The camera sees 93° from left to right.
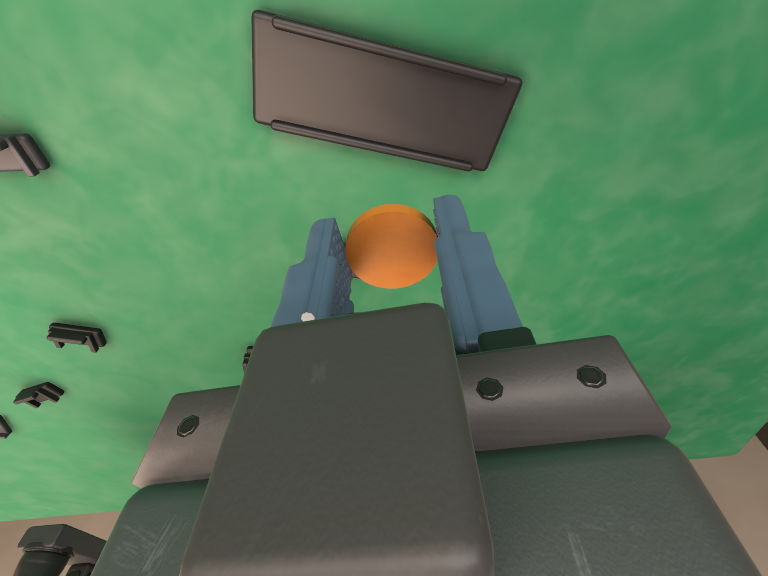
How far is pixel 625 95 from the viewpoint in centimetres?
23.0

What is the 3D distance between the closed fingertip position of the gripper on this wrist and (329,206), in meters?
0.14

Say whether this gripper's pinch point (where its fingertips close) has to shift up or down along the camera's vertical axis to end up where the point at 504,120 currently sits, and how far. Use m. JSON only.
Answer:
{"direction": "up", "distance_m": 0.084}

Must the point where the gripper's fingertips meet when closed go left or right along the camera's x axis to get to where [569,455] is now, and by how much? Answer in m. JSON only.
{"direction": "right", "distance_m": 0.026}

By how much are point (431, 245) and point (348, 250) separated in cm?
3.5

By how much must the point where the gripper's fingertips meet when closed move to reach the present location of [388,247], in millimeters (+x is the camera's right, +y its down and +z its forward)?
(-1, 6, -3)

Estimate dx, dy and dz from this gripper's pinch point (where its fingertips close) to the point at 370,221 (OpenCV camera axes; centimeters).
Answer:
(-0.8, -0.4, -1.2)

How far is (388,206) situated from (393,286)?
1.54 inches

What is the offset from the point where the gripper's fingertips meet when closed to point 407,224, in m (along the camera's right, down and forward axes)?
(0.007, -0.003, -0.010)

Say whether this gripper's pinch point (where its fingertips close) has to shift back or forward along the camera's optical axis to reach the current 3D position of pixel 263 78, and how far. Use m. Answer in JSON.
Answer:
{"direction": "forward", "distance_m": 0.059}

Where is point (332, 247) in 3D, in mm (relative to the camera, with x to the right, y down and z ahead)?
(-19, -15, 138)

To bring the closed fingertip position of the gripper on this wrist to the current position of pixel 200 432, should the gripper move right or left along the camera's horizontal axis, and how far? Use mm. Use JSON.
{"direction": "left", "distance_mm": 39}

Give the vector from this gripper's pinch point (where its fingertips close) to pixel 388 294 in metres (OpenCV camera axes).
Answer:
(0.002, 0.029, 0.185)

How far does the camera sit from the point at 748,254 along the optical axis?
1.029ft

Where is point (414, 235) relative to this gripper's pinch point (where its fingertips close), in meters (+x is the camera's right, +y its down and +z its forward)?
(0.010, 0.001, -0.007)

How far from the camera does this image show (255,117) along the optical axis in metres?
0.23

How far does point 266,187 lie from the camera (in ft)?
0.89

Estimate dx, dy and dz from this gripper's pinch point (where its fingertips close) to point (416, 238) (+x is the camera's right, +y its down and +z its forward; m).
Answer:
(0.011, 0.002, -0.006)

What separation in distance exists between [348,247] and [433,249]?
1.41 inches

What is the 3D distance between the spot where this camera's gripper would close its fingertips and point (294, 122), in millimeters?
127
